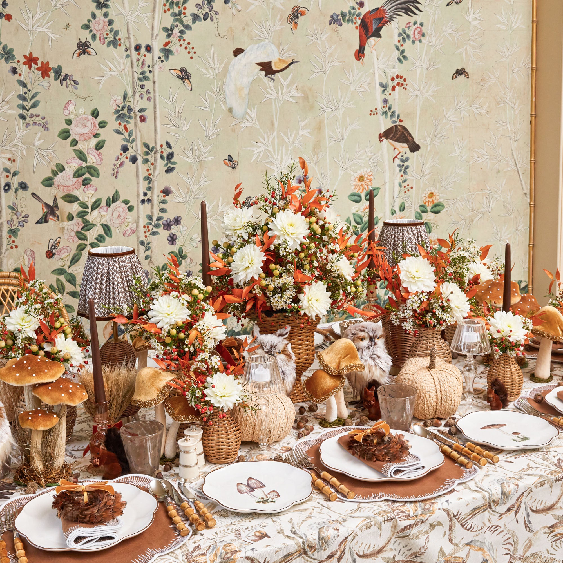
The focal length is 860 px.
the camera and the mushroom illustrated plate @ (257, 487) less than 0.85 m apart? No
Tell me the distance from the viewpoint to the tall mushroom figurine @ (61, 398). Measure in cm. 174.4
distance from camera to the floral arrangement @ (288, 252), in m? 2.009
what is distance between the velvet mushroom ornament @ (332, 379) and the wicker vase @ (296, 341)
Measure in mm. 168
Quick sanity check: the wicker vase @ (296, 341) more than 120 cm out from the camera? Yes
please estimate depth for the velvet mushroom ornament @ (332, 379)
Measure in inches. 78.1
